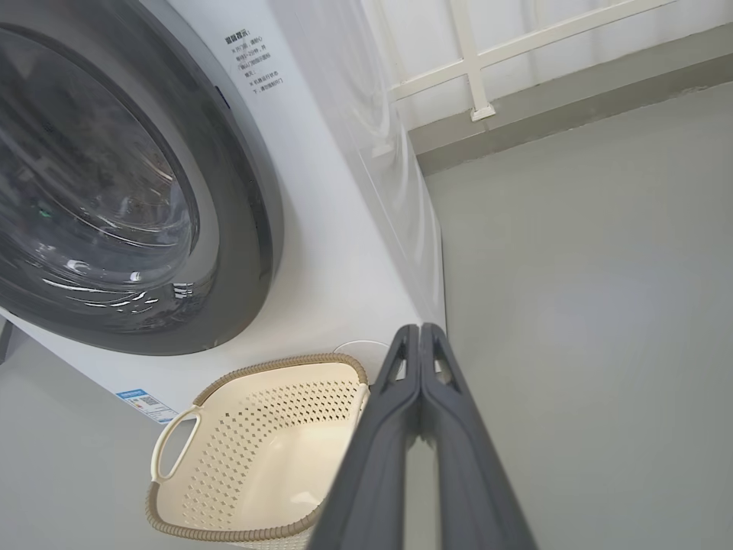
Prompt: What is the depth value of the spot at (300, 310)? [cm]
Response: About 48.4 centimetres

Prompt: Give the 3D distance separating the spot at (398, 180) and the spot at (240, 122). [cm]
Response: About 24.7 centimetres

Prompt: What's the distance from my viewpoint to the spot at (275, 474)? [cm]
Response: About 57.2 centimetres

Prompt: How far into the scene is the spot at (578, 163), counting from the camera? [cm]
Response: About 78.2 centimetres

